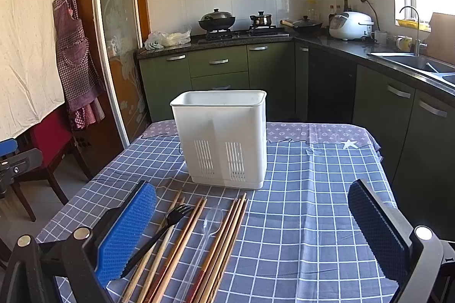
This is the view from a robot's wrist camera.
> Give your best guess for how wide the basket near (220,126) is.
A) 63.5 centimetres B) 13.9 centimetres C) 23.1 centimetres D) 38.3 centimetres
B
> Let me check the distance from the fork near (181,211) to the blue checked cloth near (305,289).
A) 22.5 centimetres B) 12.8 centimetres
A
> Estimate the distance between the camera and the blue checked cloth near (305,289).
A) 22.0 centimetres B) 10.6 centimetres
A
